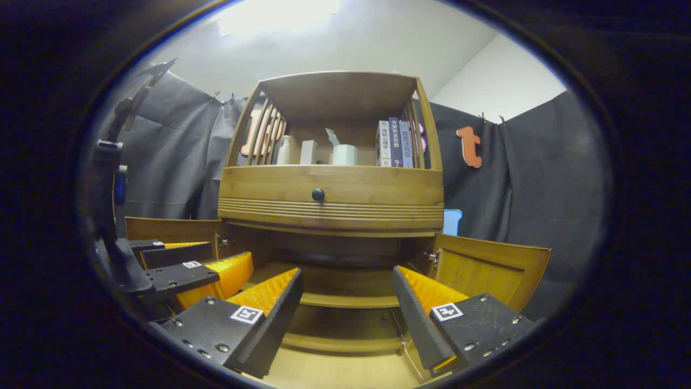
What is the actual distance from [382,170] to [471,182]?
744 millimetres

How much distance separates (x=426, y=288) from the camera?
0.342 ft

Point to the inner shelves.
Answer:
[348,300]

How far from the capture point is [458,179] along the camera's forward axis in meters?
0.76

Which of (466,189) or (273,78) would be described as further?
(466,189)

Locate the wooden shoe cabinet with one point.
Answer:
[330,200]

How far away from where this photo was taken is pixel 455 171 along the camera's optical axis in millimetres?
754

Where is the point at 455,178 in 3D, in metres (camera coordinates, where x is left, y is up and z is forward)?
(-0.558, 0.117, 0.758)

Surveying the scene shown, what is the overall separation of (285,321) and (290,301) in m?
0.02

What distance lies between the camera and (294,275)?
0.14m

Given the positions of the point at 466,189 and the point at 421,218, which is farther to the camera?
the point at 466,189

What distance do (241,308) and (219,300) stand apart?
0.02m

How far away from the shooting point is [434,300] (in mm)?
85

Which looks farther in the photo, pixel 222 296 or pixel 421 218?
pixel 421 218

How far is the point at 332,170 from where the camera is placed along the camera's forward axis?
28.8 centimetres

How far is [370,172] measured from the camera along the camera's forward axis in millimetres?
288

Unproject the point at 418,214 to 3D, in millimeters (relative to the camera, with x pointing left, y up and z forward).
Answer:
(-126, -31, 282)

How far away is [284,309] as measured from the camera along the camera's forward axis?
0.09 metres

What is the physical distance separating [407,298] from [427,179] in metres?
0.24
